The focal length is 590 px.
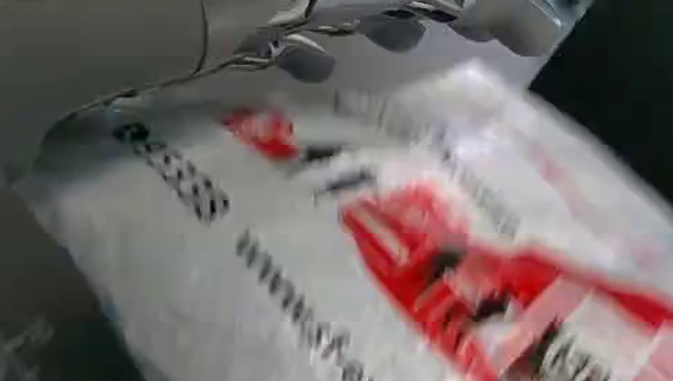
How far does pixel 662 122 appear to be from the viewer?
0.28 metres

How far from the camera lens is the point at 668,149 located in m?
0.28

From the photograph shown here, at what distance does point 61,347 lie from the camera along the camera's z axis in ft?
0.57

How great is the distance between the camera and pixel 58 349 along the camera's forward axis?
0.17 meters

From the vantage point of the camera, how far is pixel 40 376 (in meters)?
0.17

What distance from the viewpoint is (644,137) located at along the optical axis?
0.945ft

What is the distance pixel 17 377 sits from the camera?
0.16 m

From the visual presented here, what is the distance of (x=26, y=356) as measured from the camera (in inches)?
6.62

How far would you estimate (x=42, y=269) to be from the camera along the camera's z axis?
0.19 meters
